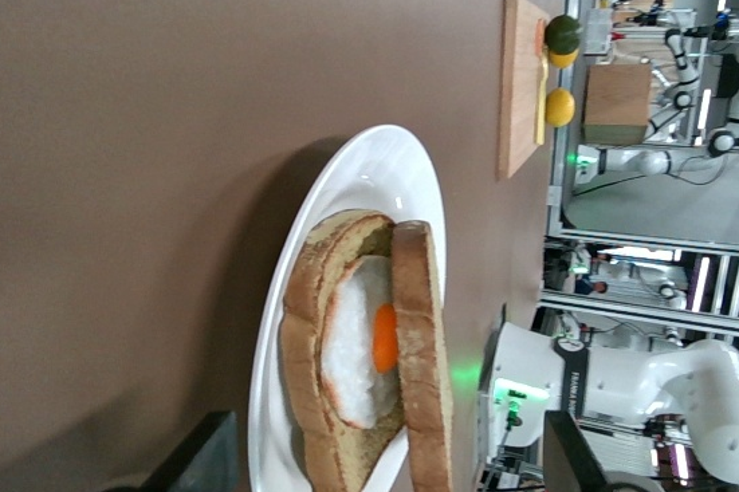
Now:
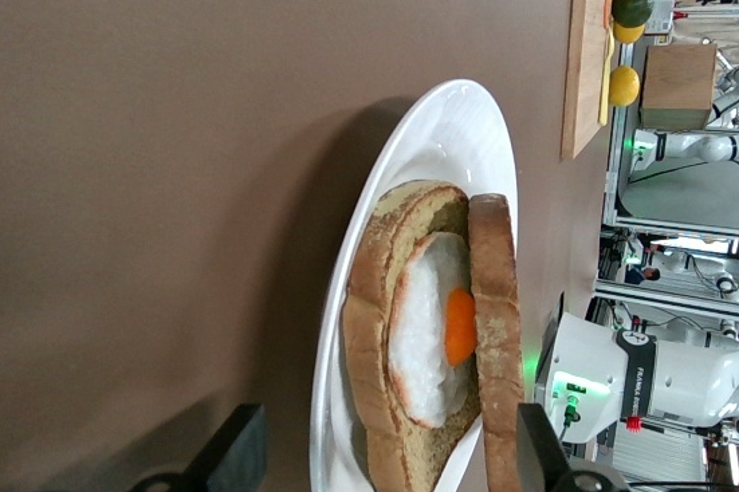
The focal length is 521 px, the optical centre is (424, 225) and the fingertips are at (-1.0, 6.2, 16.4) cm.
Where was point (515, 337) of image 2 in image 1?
[430, 345]
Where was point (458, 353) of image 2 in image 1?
[385, 361]
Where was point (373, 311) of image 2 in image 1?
[307, 327]
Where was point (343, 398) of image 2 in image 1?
[282, 404]
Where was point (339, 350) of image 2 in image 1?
[278, 362]
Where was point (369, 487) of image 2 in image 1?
[307, 483]
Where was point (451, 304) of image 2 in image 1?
[378, 319]
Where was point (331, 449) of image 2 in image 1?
[267, 448]
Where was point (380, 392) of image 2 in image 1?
[314, 397]
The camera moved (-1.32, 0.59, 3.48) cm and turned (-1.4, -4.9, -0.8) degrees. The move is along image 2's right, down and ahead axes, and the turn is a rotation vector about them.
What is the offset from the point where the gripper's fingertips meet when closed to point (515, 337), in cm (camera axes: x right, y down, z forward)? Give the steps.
Same point in image 1: (430, 345)
Lens distortion: small
Without the rotation = (430, 345) rotated by (1.4, 4.9, 0.8) degrees = (473, 333)
Disparity in x = 473 - 515 = -42 px
Pixels from centre = 473 - 424 = 49 px
Depth = (focal length * move right - pixels from centre * move ahead) / disparity = (521 * (-1.32) - 49 * 3.48) / (-42) = (-687.72 - 170.52) / (-42) = -858.24 / (-42) = 20.4 cm
Right of the camera = (x - centre x) * depth / focal length = (515 - 424) * 20.4 / 521 = 3.6 cm
Down from the camera = (y - centre y) * depth / focal length = (337 - 225) * 20.4 / 521 = 4.4 cm
Offset = (right, down, depth) - fingertips = (3.6, 4.4, 20.4) - (-1.0, 6.2, 16.4) = (4.6, -1.8, 4.0) cm
Between the fingers? no
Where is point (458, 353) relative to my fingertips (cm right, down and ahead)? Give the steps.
Same point in image 1: (385, 361)
Lens distortion: small
Without the rotation = (385, 361) rotated by (1.4, 4.9, 0.8) degrees = (428, 347)
Disparity in x = 428 - 458 = -30 px
Pixels from centre = 428 - 424 = 4 px
Depth = (focal length * move right - pixels from centre * move ahead) / disparity = (521 * (-1.32) - 4 * 3.48) / (-30) = (-687.72 - 13.92) / (-30) = -701.64 / (-30) = 23.4 cm
Right of the camera = (x - centre x) * depth / focal length = (458 - 424) * 23.4 / 521 = 1.5 cm
Down from the camera = (y - centre y) * depth / focal length = (353 - 225) * 23.4 / 521 = 5.7 cm
Offset = (right, down, depth) - fingertips = (1.5, 5.7, 23.4) - (-1.0, 6.2, 16.4) = (2.5, -0.5, 7.0) cm
Between the fingers? no
